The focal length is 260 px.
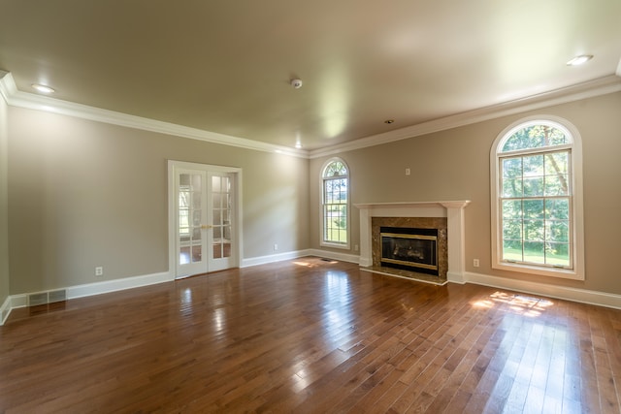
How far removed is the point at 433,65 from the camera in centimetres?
287

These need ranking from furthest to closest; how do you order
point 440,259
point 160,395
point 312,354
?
1. point 440,259
2. point 312,354
3. point 160,395

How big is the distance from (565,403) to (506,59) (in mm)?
3039

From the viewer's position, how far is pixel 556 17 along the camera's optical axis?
2160mm

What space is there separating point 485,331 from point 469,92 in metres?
2.96

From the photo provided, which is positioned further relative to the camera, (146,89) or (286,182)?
(286,182)

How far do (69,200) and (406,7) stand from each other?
4809mm

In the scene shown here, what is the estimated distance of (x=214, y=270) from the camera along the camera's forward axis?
17.8 ft

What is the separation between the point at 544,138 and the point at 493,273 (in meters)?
2.14

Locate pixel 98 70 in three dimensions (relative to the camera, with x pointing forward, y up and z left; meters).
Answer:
(2.88, 1.49, 2.31)

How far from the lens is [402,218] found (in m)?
5.18

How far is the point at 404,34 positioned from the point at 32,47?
344 centimetres

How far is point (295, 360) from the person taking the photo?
2.24m

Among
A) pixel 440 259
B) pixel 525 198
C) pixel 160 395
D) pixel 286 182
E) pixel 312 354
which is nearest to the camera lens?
pixel 160 395

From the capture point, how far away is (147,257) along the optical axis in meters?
4.51

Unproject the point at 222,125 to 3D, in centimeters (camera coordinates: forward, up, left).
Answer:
(486, 149, 161)

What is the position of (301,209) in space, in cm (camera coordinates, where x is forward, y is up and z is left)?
(695, -8, 24)

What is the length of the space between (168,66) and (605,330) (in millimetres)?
5293

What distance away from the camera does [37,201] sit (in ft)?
11.8

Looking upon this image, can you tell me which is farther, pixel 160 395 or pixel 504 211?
pixel 504 211

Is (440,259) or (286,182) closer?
(440,259)

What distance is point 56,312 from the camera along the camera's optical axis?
3.33 metres

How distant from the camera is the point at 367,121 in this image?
4.72 meters
